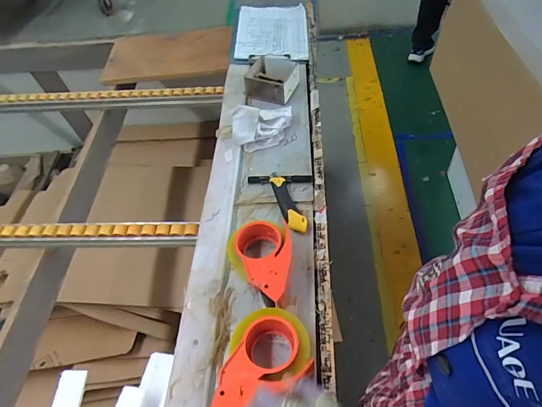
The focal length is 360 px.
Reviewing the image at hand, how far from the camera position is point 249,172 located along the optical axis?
2.590 feet

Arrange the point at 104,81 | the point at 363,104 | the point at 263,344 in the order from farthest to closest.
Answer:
the point at 363,104 → the point at 104,81 → the point at 263,344

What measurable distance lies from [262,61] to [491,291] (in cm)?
86.6

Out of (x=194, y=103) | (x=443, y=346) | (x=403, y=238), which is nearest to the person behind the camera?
(x=443, y=346)

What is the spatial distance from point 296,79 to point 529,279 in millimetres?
784

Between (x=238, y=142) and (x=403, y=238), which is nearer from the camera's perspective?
(x=238, y=142)

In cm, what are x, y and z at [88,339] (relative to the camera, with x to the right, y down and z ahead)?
(-53.6, 40.0, 109.6)

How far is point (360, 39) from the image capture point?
2.570 metres

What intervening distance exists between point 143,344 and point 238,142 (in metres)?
0.670

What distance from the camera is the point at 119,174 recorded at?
1646 millimetres

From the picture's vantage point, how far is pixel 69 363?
107.6 cm

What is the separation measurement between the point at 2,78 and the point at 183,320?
5.363 feet

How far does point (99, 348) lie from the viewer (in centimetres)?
107.2

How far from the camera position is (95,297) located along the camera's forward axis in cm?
111.9

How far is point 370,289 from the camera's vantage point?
140.4 centimetres

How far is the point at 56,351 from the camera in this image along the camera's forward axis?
1092mm

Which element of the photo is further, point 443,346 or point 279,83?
point 279,83

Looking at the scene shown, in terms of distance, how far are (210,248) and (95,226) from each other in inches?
11.34

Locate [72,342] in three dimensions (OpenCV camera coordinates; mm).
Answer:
(-588, 412, 1106)

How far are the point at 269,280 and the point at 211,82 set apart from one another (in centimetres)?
90.6

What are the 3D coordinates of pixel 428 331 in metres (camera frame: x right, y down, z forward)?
(0.117, 0.095, 0.265)

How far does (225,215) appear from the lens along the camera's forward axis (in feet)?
2.327

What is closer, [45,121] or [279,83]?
[279,83]
